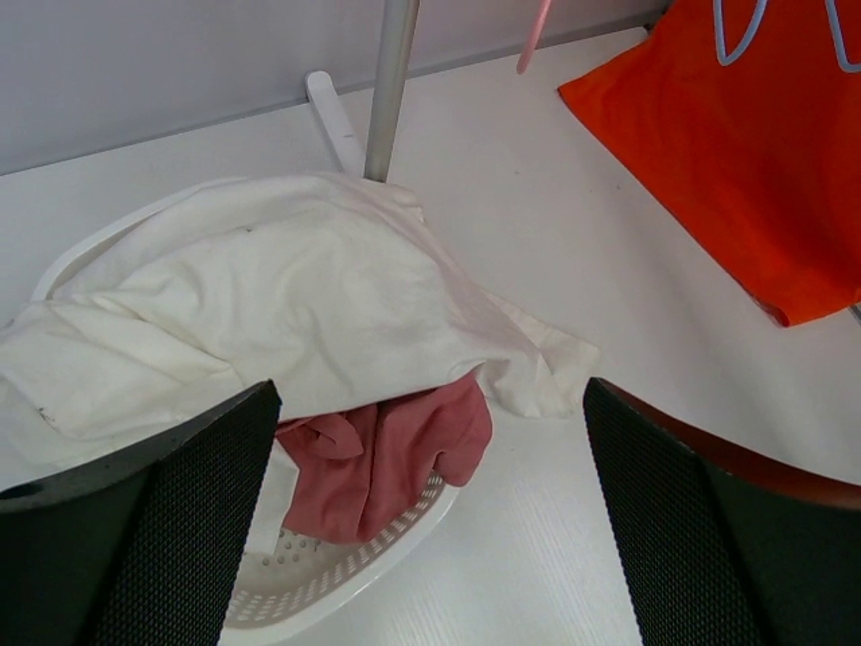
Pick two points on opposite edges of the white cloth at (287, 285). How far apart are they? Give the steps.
True span: about 19.3 cm
Edge pixels: (277, 179), (301, 416)
Apparent span = sqrt((301 - 277)^2 + (416 - 179)^2) = 238 px
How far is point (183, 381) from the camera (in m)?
0.37
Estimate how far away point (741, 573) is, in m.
0.07
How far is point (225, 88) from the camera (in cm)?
58.4
